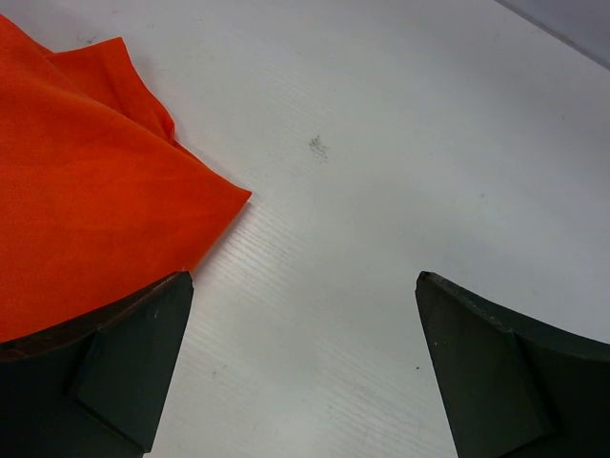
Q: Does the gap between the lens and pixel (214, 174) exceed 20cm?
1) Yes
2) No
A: 1)
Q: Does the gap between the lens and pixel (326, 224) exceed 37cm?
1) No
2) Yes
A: 1)
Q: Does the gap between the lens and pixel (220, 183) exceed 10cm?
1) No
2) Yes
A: 2)
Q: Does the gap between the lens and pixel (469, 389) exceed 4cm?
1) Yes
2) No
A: 1)
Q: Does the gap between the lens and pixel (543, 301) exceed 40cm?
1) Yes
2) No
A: 2)
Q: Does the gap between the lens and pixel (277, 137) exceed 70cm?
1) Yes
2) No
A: 2)
